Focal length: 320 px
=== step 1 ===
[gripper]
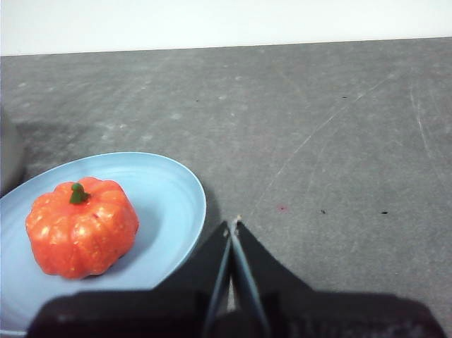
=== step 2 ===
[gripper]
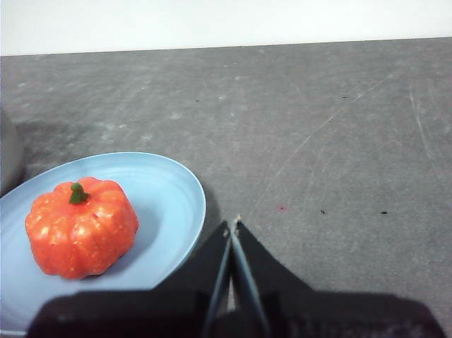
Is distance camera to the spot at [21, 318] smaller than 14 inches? yes
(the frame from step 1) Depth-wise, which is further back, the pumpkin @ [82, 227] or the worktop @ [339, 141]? I think the worktop.
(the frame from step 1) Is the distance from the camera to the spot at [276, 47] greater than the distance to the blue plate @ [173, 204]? yes
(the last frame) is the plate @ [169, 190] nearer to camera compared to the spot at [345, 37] yes
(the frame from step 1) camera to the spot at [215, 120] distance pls I'd estimate 17.7 inches.
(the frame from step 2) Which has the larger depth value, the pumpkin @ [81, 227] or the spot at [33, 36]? The spot at [33, 36], by depth.
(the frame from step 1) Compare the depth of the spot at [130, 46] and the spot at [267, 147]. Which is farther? The spot at [130, 46], I'd say.
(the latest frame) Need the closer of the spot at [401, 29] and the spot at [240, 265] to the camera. The spot at [240, 265] is nearer.
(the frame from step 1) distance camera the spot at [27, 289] About 9.7 inches from the camera.
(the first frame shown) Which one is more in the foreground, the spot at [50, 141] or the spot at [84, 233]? The spot at [84, 233] is closest.
